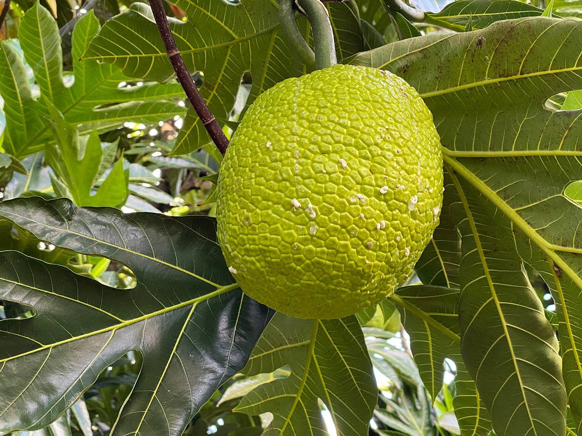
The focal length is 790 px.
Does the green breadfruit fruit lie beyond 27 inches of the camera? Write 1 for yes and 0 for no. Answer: 0
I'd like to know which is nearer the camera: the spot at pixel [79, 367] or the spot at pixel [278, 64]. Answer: the spot at pixel [79, 367]
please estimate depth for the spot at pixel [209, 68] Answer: The camera is 30.1 inches from the spot at pixel [209, 68].
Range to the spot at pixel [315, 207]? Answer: Around 21.4 inches.
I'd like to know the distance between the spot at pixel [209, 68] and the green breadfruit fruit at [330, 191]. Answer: Estimated: 10.8 inches.
